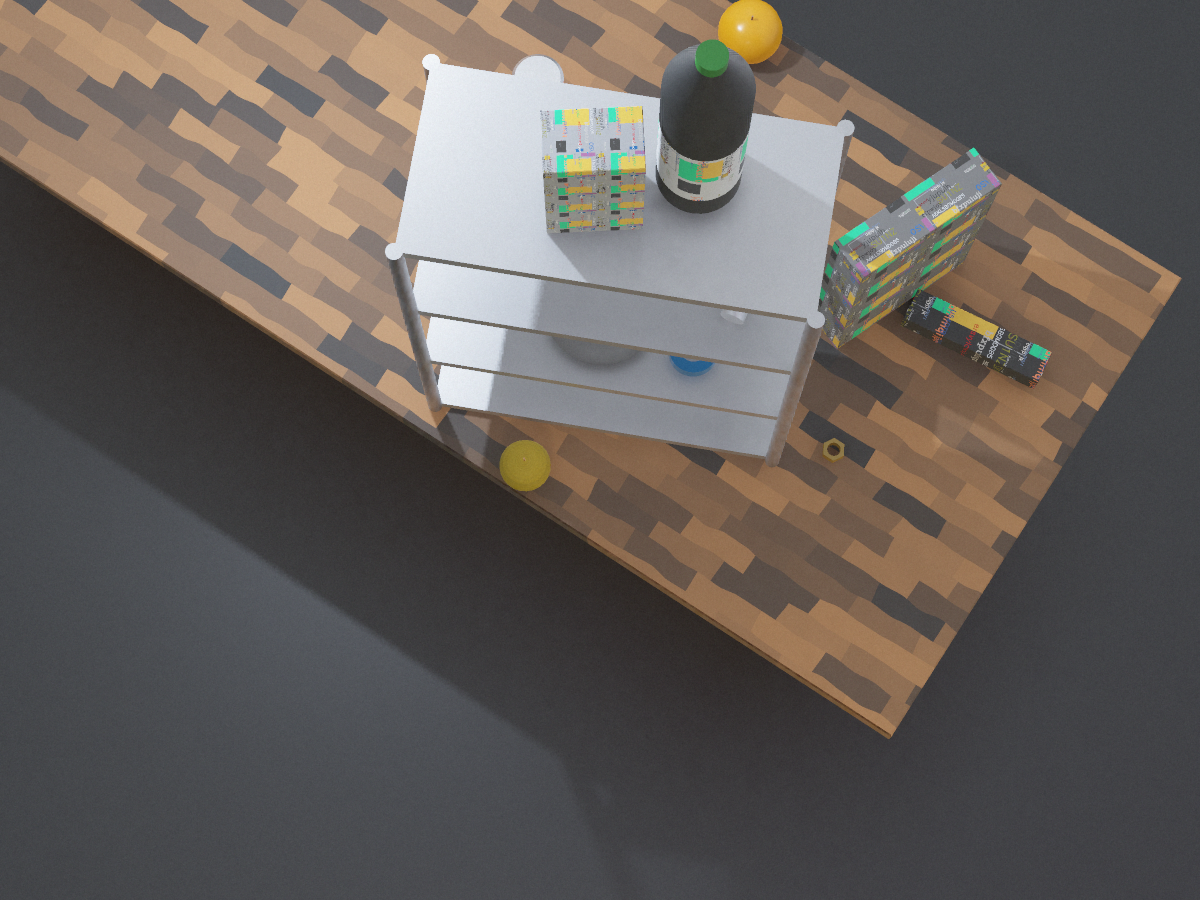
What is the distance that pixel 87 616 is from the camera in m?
3.64

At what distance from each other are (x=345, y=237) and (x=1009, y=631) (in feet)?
3.98

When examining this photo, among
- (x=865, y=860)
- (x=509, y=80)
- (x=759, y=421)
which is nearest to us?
(x=509, y=80)

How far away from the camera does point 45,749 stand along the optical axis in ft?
11.80

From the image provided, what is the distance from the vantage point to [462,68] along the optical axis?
2.49 meters

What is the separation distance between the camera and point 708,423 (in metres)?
3.04

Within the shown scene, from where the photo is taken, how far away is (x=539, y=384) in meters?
3.05

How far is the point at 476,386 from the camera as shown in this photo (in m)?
3.05

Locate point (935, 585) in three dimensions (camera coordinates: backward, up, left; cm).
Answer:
(-301.1, -16.9, -41.8)

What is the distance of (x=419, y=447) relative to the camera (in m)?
3.70

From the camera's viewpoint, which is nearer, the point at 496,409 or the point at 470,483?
the point at 496,409

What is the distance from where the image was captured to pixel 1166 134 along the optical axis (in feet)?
12.53

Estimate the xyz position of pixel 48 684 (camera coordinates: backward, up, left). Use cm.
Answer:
(-362.0, -35.1, 82.6)

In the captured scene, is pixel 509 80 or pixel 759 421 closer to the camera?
pixel 509 80

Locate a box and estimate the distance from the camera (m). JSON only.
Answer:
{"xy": [905, 247], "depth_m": 2.791}

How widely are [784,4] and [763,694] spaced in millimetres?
1109

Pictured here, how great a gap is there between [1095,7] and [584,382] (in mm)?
1452

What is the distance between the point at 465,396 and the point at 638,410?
21.9 centimetres
